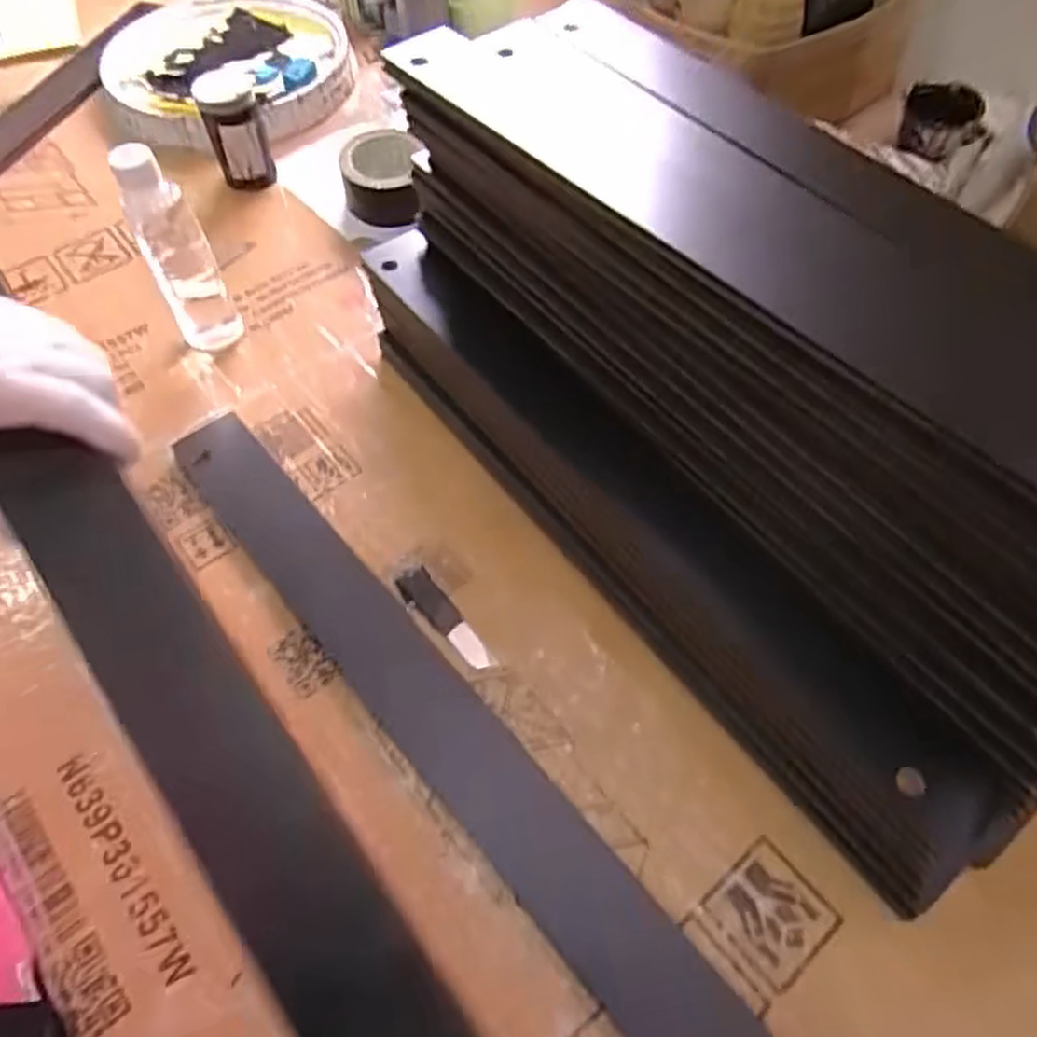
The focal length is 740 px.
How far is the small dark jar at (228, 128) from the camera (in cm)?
80.8
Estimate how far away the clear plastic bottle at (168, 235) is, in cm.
64.9
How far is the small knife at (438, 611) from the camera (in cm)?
56.7
